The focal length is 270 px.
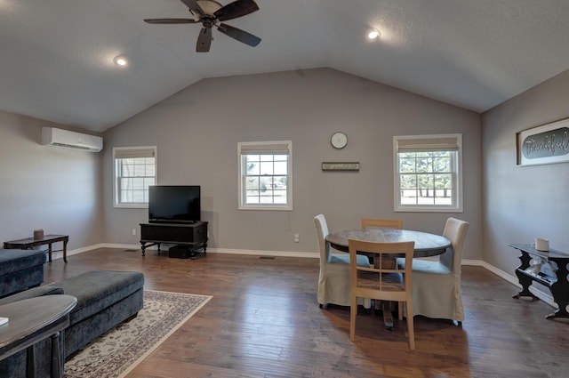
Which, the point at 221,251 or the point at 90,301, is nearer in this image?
the point at 90,301

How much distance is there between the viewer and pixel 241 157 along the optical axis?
530 cm

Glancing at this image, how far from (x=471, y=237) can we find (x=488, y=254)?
1.14 feet

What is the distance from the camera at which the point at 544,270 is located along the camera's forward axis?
2.94m

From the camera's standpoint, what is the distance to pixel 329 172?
16.2 ft

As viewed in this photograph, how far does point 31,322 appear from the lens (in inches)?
49.7

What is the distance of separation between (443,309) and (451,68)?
9.74 feet

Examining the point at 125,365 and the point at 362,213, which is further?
the point at 362,213

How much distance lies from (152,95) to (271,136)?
2.54 metres

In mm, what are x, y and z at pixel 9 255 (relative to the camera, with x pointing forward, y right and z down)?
(3275, -3372, 817)

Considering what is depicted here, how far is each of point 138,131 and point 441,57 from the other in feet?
18.5

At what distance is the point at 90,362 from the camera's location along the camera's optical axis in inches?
79.7

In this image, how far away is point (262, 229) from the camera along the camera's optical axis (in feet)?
17.1

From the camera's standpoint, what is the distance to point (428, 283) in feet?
8.52

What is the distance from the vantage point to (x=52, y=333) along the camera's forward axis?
1.39 m

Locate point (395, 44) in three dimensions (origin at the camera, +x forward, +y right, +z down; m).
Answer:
(3.44, 1.43, -1.86)

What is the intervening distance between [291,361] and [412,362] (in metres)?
0.92

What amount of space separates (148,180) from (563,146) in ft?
21.6

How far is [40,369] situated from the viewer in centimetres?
170

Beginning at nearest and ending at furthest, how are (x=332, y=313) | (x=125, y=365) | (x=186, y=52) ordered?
(x=125, y=365), (x=332, y=313), (x=186, y=52)

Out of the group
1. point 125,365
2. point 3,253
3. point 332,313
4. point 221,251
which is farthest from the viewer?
point 221,251

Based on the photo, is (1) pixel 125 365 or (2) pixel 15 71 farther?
(2) pixel 15 71

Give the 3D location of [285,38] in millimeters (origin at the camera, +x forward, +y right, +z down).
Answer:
(4012, 20, -2255)
